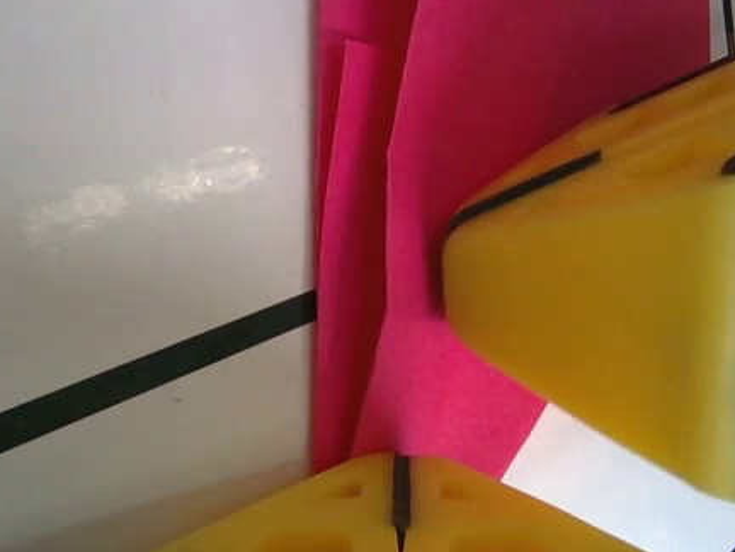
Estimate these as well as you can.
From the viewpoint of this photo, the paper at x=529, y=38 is 102mm away.
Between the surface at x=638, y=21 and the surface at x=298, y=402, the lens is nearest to the surface at x=298, y=402.
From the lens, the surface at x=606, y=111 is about 114mm away.
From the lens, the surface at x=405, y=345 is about 94mm away.
